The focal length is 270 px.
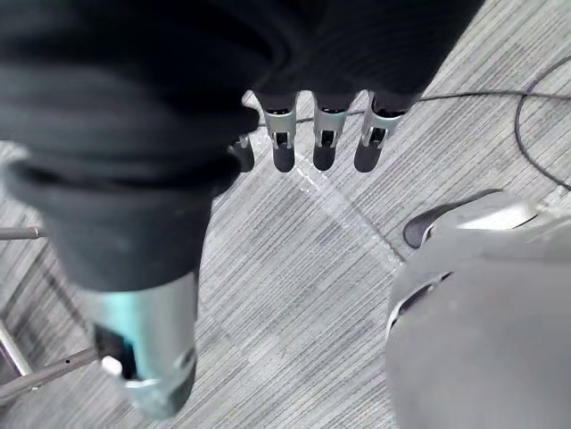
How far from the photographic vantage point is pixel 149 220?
5.2 centimetres

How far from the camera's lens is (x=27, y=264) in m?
0.839

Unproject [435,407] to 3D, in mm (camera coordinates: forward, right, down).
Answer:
(138, 81, 94)

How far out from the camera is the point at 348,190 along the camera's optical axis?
1.884ft

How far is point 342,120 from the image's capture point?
14.6 centimetres

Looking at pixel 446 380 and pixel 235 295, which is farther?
pixel 235 295

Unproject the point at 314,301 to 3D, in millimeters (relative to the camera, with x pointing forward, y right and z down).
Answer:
(605, 81, 173)

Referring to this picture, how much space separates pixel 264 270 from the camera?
25.01 inches

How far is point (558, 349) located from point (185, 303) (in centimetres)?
14.3

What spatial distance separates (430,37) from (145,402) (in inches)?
4.66

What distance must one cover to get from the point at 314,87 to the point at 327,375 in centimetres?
64.6

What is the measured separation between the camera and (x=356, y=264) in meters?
0.577

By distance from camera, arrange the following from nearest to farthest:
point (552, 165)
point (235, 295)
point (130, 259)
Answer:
point (130, 259), point (552, 165), point (235, 295)

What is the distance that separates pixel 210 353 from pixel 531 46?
925 millimetres

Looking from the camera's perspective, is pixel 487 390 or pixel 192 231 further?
pixel 487 390

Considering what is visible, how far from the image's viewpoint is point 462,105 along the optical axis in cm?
50.8

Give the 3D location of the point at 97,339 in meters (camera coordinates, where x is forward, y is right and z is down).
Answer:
(0.062, -0.042, 0.026)

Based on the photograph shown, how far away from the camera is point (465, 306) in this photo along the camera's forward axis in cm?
16.0

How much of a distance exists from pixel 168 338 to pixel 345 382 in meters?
0.638

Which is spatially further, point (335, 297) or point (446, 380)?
point (335, 297)

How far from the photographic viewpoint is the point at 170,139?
47mm

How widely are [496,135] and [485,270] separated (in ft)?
1.534

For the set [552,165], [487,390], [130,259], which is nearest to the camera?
[130,259]
